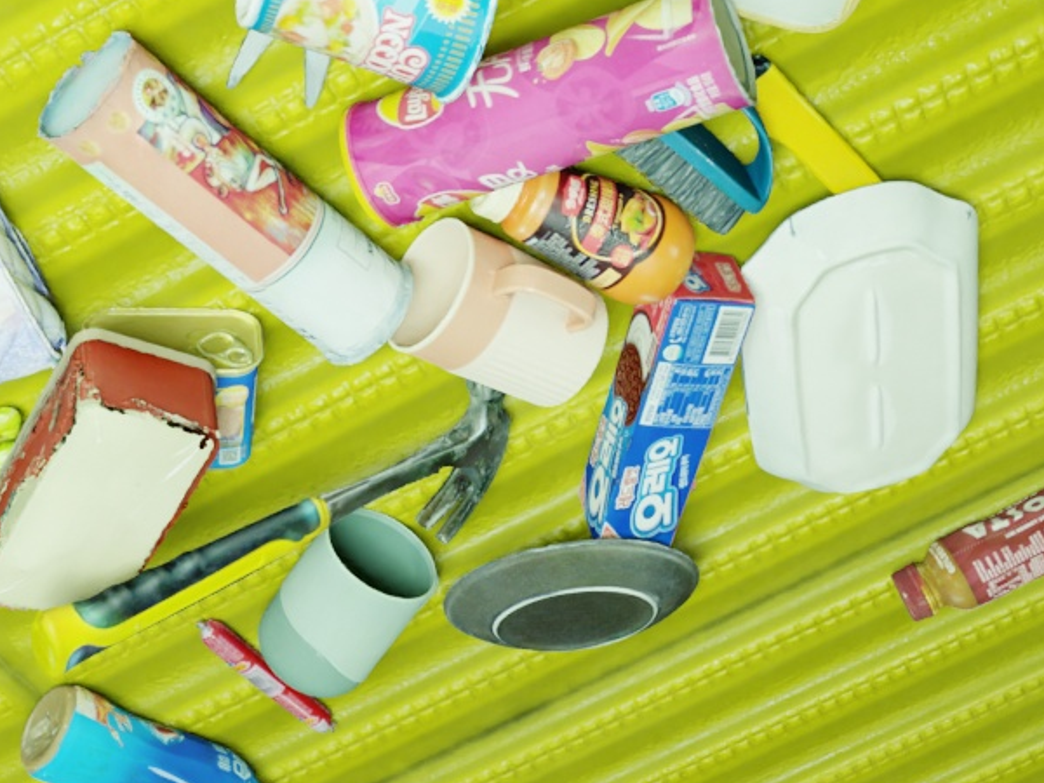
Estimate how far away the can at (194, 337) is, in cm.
93.4
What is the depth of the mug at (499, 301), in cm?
92.2
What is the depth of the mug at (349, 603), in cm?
105.9
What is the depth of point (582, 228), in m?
0.89
